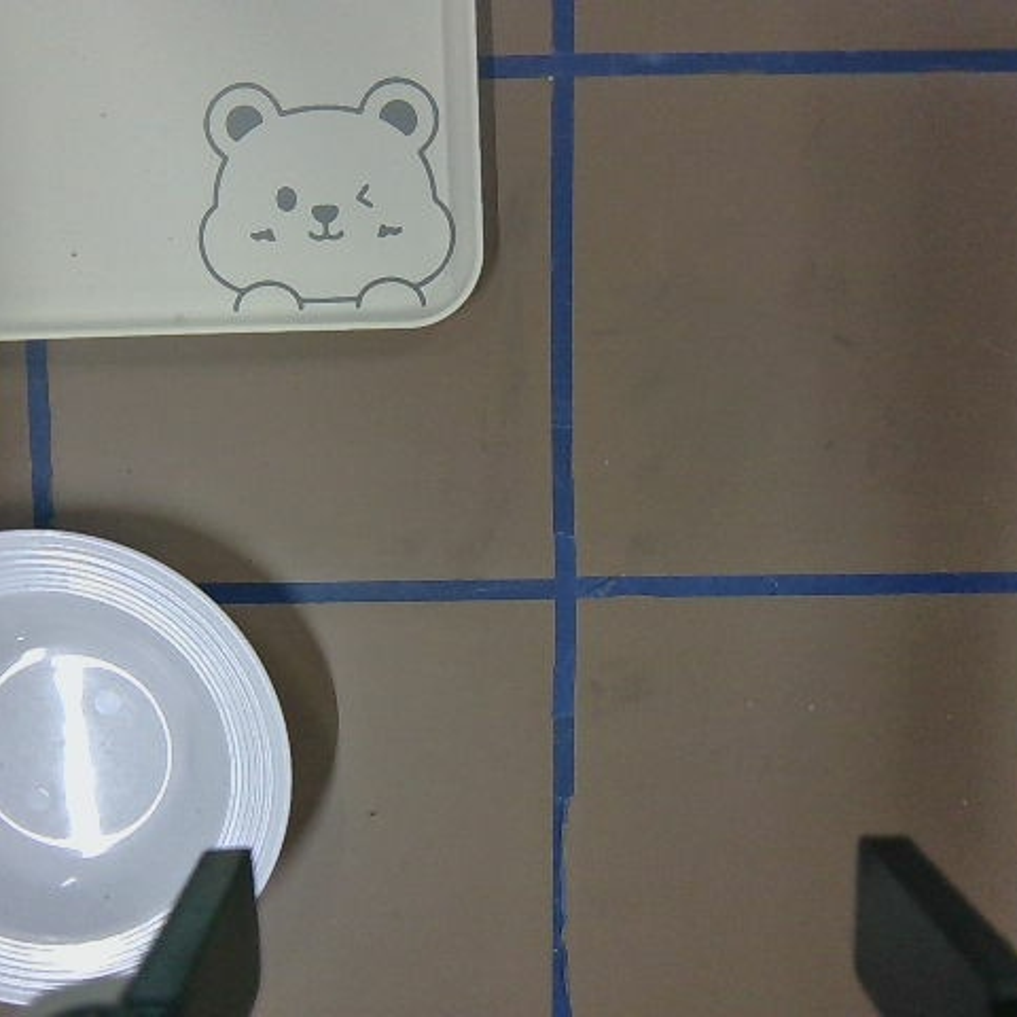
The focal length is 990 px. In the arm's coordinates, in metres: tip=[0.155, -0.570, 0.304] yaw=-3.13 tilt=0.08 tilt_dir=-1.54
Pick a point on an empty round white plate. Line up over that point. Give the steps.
Empty round white plate: at (45, 763)
Spot straight below the gripper: (506, 608)
Offset right in the image ≈ -0.221 m
Offset up in the image ≈ -0.070 m
Image right, in the arm's axes = (cos(yaw), sin(yaw)) = (cos(-3.13), sin(-3.13)) = (-1.000, -0.012)
Image up, in the arm's axes = (-sin(yaw), cos(yaw)) = (0.012, -1.000)
Move = offset right × image right + offset up × image up = -0.221 × (-1.000, -0.012) + (-0.070) × (0.012, -1.000) = (0.220, 0.073) m
Target = tip + move = (0.155, -0.570) + (0.220, 0.073) = (0.375, -0.497) m
Length of the move = √(0.220² + 0.073²) = 0.232 m
Lined up to begin with (within 0.02 m)? 0.232 ≥ 0.02, so no
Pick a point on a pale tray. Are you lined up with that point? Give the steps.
Pale tray: at (115, 172)
Spot straight below the gripper: (506, 608)
Offset right in the image ≈ -0.172 m
Offset up in the image ≈ 0.203 m
Image right, in the arm's axes = (cos(yaw), sin(yaw)) = (cos(-3.13), sin(-3.13)) = (-1.000, -0.012)
Image up, in the arm's axes = (-sin(yaw), cos(yaw)) = (0.012, -1.000)
Move = offset right × image right + offset up × image up = -0.172 × (-1.000, -0.012) + 0.203 × (0.012, -1.000) = (0.174, -0.201) m
Target = tip + move = (0.155, -0.570) + (0.174, -0.201) = (0.329, -0.771) m
Length of the move = √(0.174² + (-0.201)²) = 0.266 m
Lined up (within 0.02 m)? 0.266 ≥ 0.02, so no
